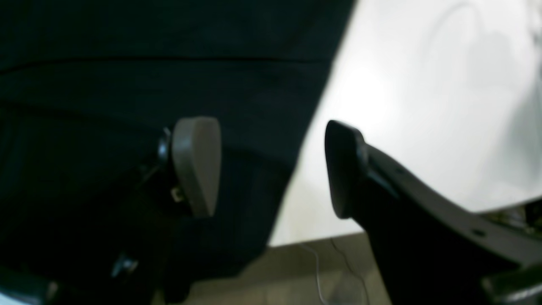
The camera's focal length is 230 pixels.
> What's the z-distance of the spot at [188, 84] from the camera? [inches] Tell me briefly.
Around 6.1 inches.
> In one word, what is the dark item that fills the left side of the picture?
Cloth
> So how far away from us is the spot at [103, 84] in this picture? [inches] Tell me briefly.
Its depth is about 5.8 inches.
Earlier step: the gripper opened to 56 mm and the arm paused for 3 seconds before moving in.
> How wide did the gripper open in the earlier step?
The gripper opened to 56 mm.
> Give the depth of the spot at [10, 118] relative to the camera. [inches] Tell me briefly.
I'd estimate 5.5 inches.
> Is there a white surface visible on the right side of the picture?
Yes, there is.
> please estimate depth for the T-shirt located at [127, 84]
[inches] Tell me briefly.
It's roughly 5.9 inches from the lens.
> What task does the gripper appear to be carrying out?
Handling or folding fabric
